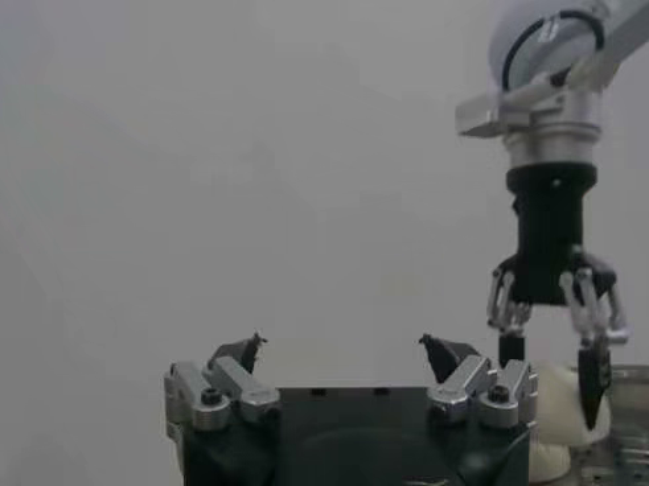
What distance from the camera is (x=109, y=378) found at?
0.668 metres

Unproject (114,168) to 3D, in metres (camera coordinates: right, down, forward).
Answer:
(-0.328, -0.116, 0.671)

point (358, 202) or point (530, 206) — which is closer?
point (530, 206)

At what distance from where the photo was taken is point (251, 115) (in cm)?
67.2

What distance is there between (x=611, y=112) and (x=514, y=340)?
0.515 m

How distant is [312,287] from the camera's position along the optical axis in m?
0.668

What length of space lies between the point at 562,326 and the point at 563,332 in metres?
0.017

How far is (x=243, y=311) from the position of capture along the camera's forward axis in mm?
668

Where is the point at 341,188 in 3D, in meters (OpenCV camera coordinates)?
(0.026, -0.084, 0.673)

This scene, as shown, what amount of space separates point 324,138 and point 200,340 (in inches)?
14.42

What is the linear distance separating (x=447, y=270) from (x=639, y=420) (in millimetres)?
301

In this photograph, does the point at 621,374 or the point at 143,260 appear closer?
the point at 621,374

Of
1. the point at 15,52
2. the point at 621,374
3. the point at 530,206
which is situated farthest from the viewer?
the point at 15,52

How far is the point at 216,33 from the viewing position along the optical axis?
0.665m

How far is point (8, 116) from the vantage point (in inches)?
26.11

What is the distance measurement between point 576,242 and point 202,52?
58.8cm

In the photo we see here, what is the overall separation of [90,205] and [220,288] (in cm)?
24.1

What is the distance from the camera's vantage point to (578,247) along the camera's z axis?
322mm

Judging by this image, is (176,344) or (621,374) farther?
(176,344)

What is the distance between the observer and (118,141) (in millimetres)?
670

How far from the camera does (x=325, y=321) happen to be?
66.6 centimetres

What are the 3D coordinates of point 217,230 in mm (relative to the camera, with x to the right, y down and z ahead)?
(-166, -19, 671)

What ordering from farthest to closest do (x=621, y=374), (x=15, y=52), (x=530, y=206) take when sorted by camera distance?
(x=15, y=52) → (x=621, y=374) → (x=530, y=206)
